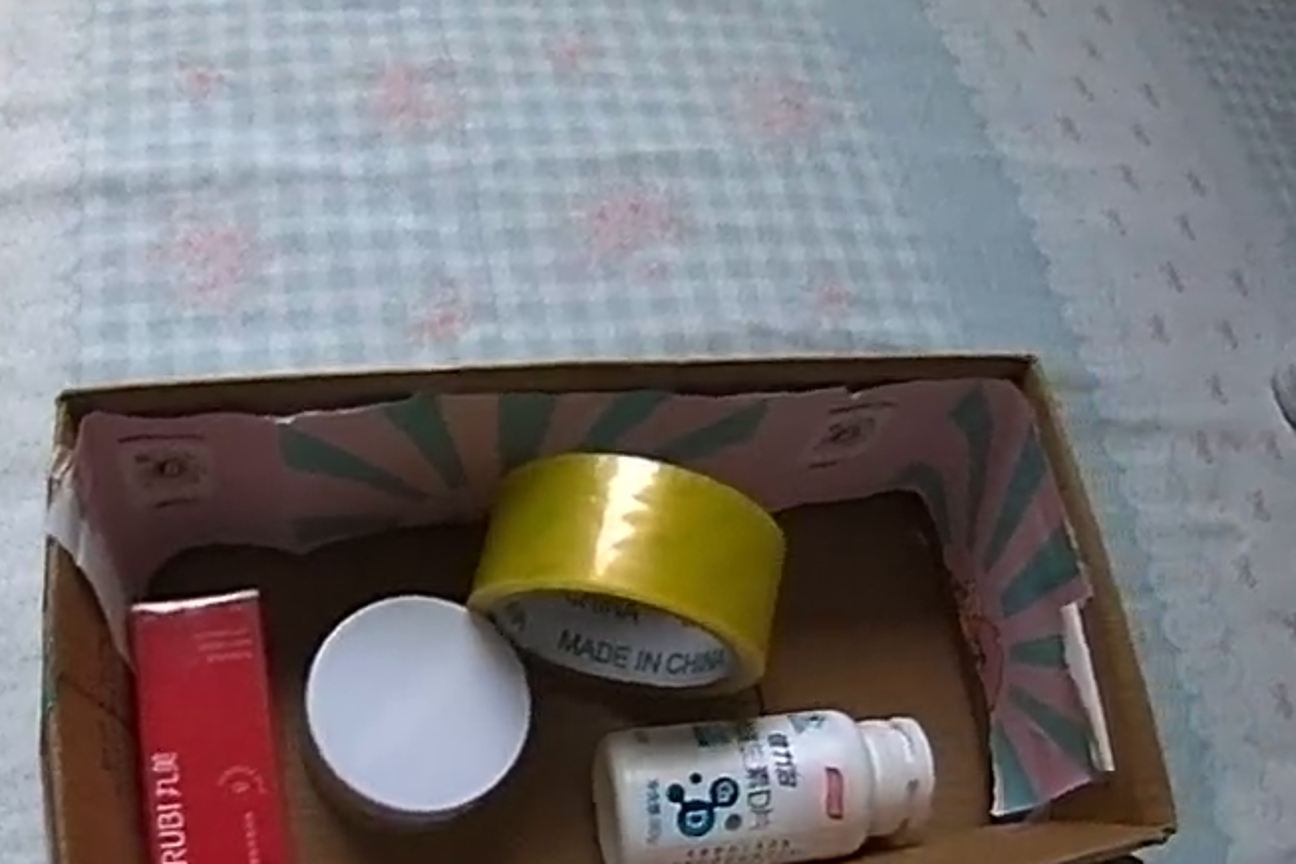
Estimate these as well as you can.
to get centred horizontally in the frame, the white-lidded jar needs to go right.
The direction the red carton @ (215, 779) must move sideways to be horizontally centred in the image is right.
the on-screen vertical direction for getting the yellow tape roll to the white-lidded jar is down
Toward the yellow tape roll, the red carton @ (215, 779) must move in the image in this vertical direction: up.
Horizontal move in the image needed to bring the yellow tape roll to the white-lidded jar: left.
Shifting the white pill bottle @ (752, 795) onto where the red carton @ (215, 779) is means going, along the camera's axes, 6.4 inches left, 0.3 inches up and 0.4 inches back.
